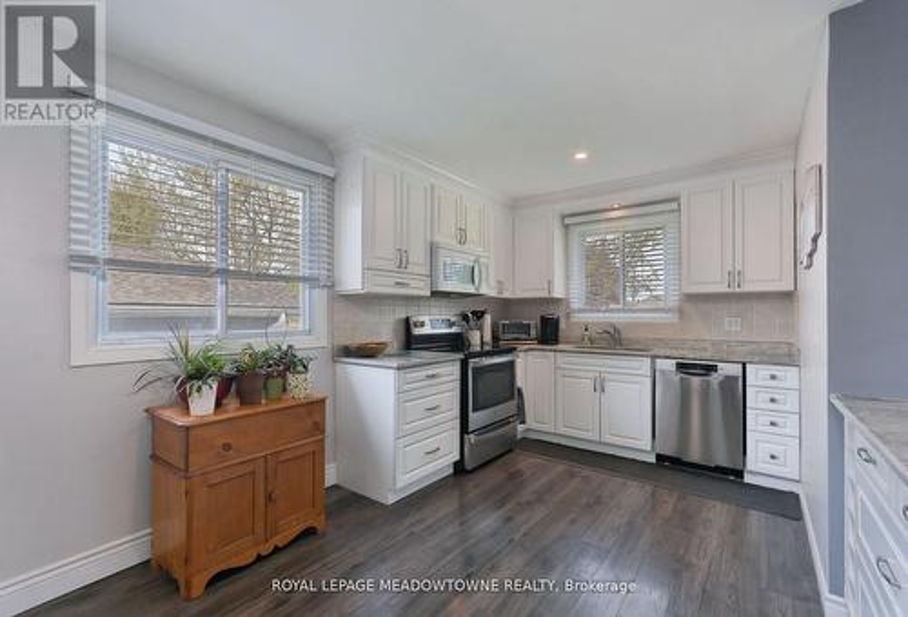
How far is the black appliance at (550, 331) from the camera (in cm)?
426.4
